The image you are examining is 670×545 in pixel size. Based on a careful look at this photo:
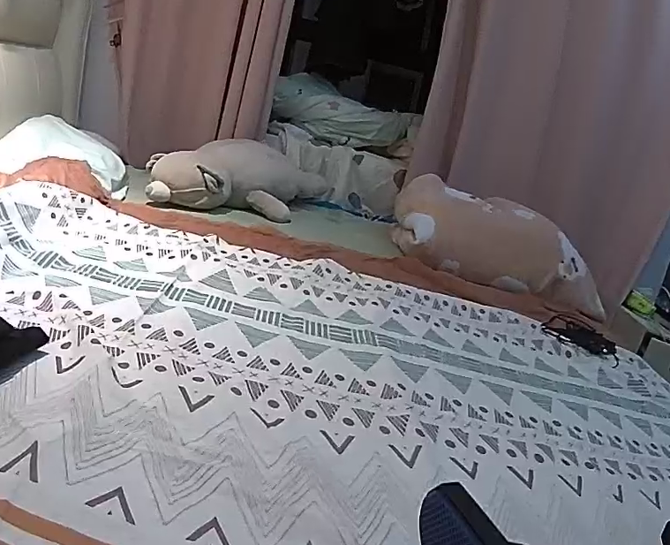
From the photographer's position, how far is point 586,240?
1971 millimetres

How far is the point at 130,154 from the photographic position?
1835 mm

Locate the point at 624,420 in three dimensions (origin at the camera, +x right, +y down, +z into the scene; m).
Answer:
(0.538, 0.240, 0.857)

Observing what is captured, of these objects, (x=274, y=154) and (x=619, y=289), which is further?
(x=619, y=289)

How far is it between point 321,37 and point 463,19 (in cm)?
66.8

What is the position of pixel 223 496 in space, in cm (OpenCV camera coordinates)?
(-8.7, 18.6, 41.8)

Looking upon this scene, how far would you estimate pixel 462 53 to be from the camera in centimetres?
184.4

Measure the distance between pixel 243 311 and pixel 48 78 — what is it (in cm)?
125.6

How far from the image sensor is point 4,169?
44.22 inches

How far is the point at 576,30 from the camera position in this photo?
1.787 metres

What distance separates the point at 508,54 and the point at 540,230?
0.749m

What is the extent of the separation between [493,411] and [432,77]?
2308mm

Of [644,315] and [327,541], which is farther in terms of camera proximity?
[644,315]

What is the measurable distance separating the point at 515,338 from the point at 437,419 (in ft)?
1.576

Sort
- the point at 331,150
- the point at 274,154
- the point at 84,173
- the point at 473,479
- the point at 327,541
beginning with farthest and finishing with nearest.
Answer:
1. the point at 331,150
2. the point at 274,154
3. the point at 84,173
4. the point at 473,479
5. the point at 327,541

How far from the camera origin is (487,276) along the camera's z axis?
1420 millimetres

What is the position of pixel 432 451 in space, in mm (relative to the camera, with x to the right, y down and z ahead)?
(117, 198, 592)

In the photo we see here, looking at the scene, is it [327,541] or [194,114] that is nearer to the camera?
[327,541]

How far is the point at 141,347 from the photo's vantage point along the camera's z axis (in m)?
0.625

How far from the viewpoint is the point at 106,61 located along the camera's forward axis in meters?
1.749

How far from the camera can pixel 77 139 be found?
140.5 centimetres

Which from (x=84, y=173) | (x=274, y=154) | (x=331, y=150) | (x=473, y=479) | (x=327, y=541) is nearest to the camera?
(x=327, y=541)

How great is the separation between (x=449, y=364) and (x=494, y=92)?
4.382 ft
